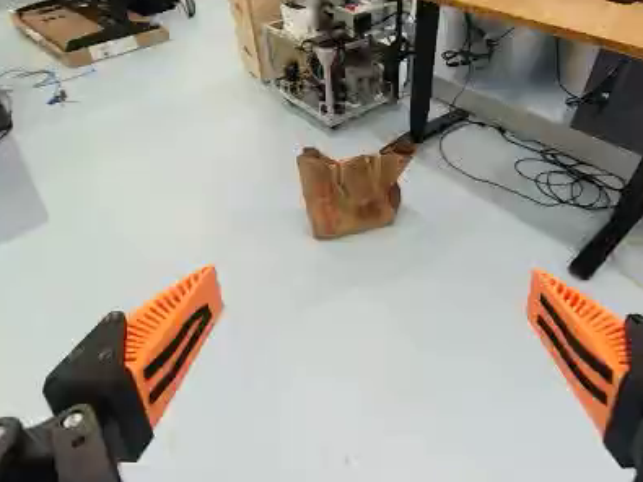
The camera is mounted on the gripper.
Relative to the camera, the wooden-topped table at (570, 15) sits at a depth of 0.84 m.
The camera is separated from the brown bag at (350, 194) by 1.24 m.
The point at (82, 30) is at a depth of 2.65 m.
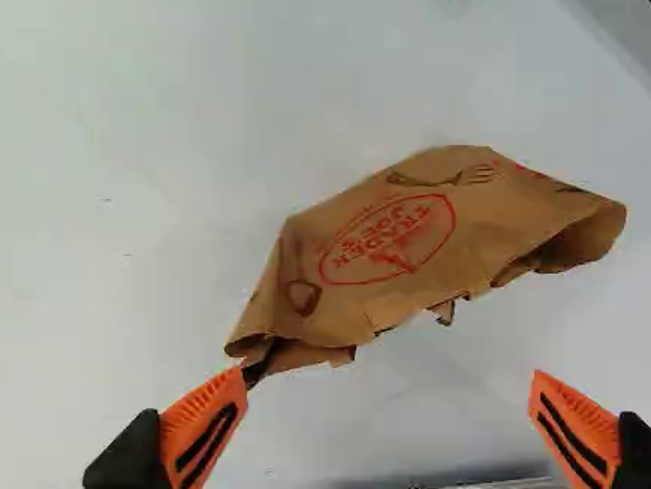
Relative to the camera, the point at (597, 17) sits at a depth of 0.51 m.
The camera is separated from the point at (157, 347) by 0.69 m.
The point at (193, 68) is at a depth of 0.62 m.
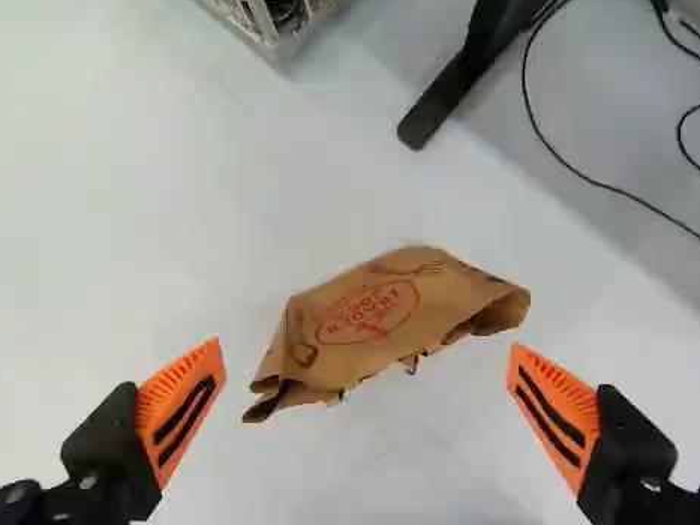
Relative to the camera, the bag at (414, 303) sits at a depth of 0.52 m.
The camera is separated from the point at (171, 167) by 0.79 m.
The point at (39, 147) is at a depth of 0.82 m.
